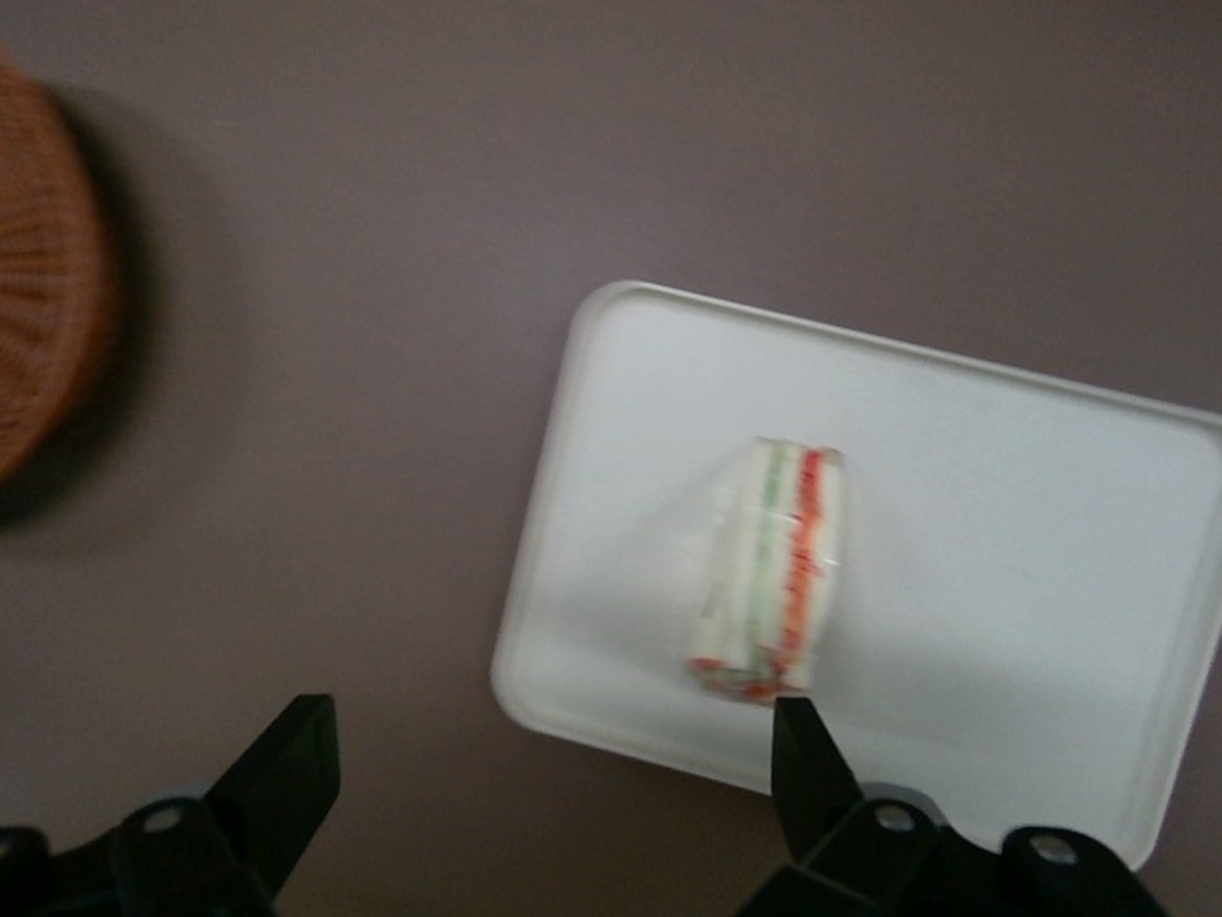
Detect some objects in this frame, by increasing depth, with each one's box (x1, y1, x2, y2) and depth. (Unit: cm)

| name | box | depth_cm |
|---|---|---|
| wrapped sandwich | [687, 439, 842, 701] | 33.8 |
| white tray | [495, 283, 1222, 865] | 41.1 |
| brown wicker basket | [0, 57, 115, 480] | 44.1 |

